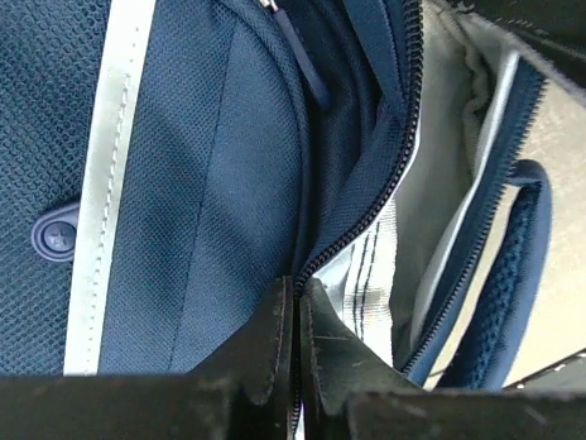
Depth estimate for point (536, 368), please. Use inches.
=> 10.4
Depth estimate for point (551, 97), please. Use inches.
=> 8.3
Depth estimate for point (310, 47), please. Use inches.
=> 5.9
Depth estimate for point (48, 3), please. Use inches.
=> 5.2
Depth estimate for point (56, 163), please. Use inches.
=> 5.5
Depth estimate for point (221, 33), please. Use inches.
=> 5.6
